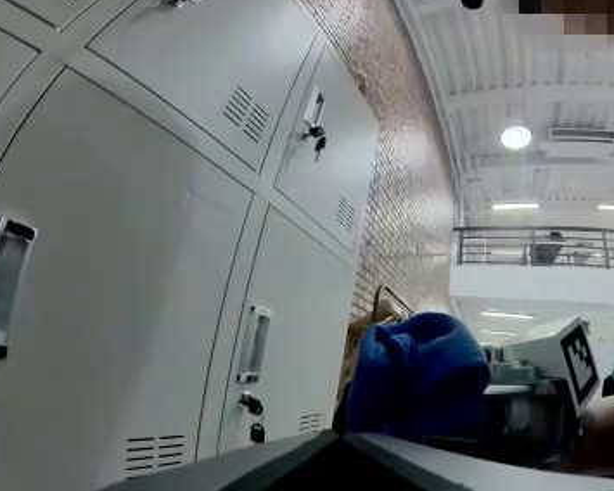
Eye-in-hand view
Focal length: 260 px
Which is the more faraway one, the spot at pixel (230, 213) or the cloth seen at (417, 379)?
the spot at pixel (230, 213)
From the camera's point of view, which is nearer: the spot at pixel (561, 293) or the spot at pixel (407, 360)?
the spot at pixel (407, 360)
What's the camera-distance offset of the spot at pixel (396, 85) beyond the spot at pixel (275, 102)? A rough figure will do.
~2.08 metres
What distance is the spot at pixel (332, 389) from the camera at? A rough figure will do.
~0.48 metres
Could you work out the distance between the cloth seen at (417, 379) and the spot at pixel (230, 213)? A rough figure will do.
~0.29 metres
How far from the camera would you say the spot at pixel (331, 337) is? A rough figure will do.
~0.49 metres
